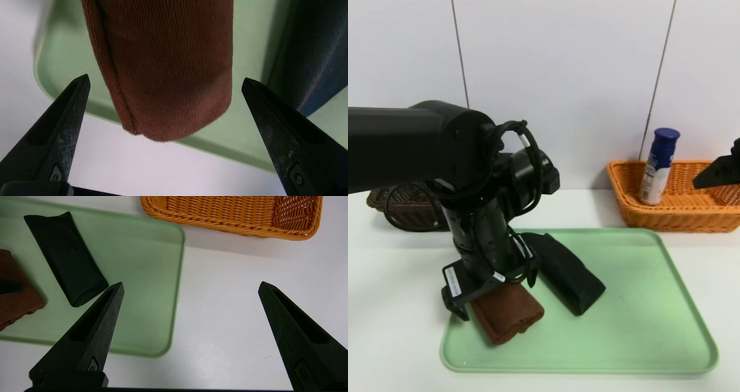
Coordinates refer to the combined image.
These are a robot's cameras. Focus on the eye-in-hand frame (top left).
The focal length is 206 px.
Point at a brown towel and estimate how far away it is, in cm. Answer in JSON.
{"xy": [163, 53], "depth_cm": 9.7}
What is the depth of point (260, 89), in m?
0.105
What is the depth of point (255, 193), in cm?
31.8
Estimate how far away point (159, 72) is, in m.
0.104
